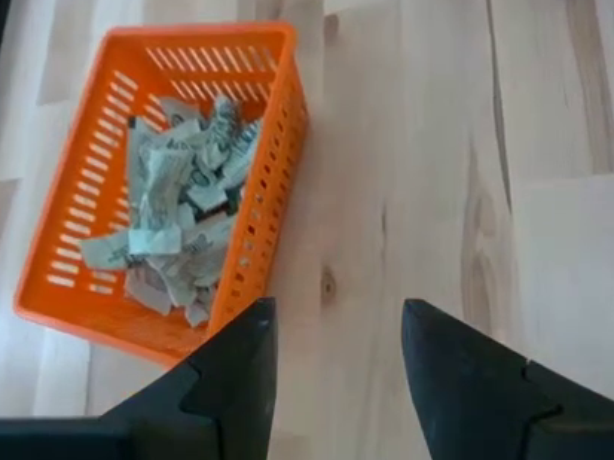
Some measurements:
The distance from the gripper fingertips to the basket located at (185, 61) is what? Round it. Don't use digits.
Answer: Nineteen centimetres
